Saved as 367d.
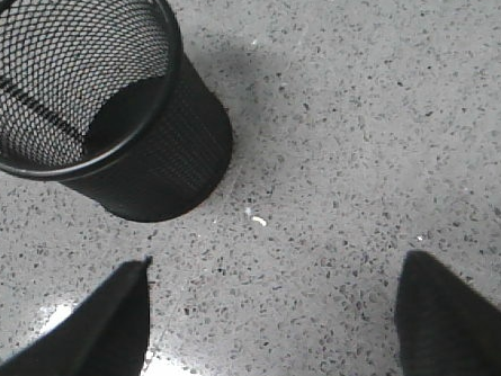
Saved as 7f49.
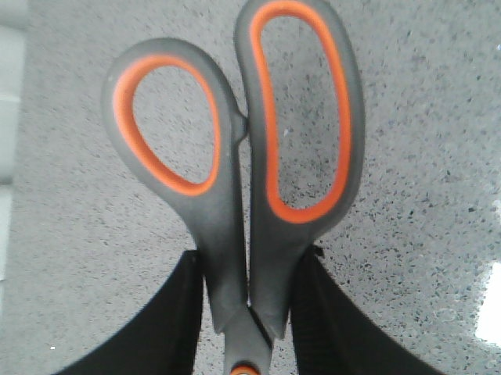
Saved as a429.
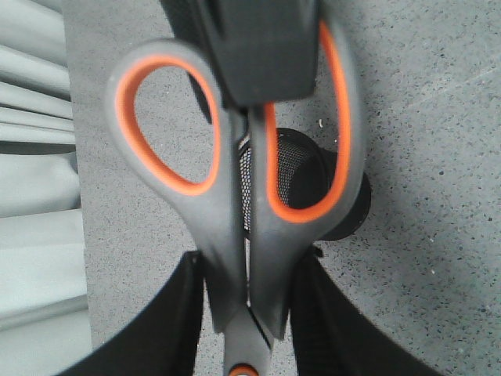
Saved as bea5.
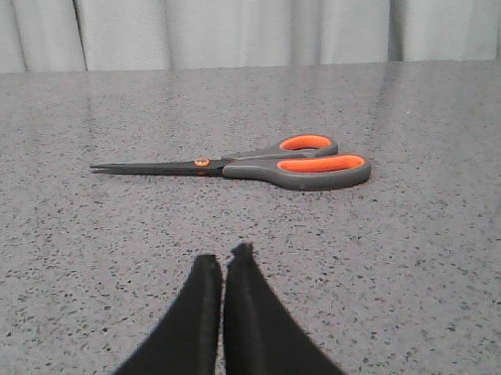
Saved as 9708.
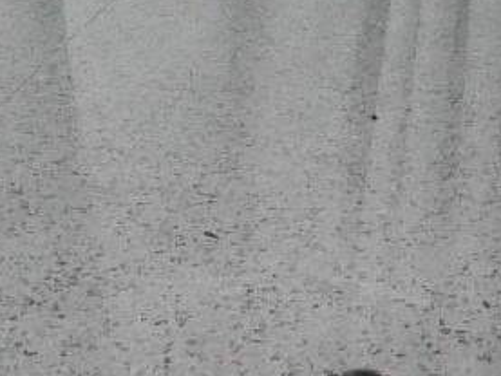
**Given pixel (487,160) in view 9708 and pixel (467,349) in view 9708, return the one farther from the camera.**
pixel (487,160) in view 9708

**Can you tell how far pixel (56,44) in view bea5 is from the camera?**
~56.9cm

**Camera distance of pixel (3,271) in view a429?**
~47.2cm

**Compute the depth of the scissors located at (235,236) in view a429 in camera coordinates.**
~11.1cm

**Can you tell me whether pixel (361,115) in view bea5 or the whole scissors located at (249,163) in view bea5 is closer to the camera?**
the whole scissors located at (249,163) in view bea5

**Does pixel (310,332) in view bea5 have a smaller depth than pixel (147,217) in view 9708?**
yes

